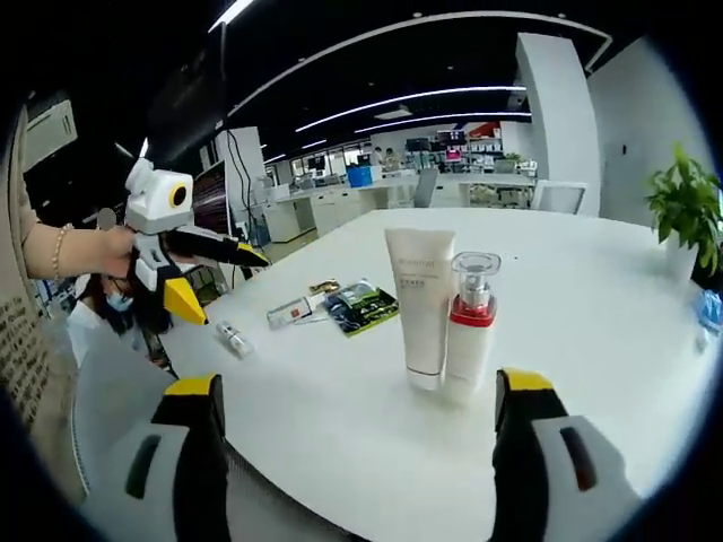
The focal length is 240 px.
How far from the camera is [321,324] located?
1.349 ft

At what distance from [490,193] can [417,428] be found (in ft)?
14.479

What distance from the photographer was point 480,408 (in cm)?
20.2

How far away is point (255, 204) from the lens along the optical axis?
377.8cm

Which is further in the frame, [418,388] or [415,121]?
[415,121]

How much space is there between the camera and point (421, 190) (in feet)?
6.839

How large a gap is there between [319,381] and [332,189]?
304.3cm

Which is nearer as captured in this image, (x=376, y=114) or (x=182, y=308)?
(x=182, y=308)

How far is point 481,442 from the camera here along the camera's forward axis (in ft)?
0.539

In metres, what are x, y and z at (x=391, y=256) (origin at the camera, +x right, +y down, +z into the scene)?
(0.029, -0.012, 0.206)

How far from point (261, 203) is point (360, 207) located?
199.0 cm

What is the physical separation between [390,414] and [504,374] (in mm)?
179

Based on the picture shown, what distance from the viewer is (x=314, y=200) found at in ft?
10.211

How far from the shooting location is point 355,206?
9.157ft

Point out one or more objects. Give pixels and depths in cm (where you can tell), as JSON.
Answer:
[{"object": "white tube", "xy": [420, 305], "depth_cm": 20.3}, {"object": "desk", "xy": [588, 373]}, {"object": "pump bottle", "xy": [472, 328], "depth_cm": 16.8}]

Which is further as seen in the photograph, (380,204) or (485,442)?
(380,204)

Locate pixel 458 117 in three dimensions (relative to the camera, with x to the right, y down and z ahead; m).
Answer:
(2.352, -3.623, 4.407)

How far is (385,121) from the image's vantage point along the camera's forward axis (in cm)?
481.5
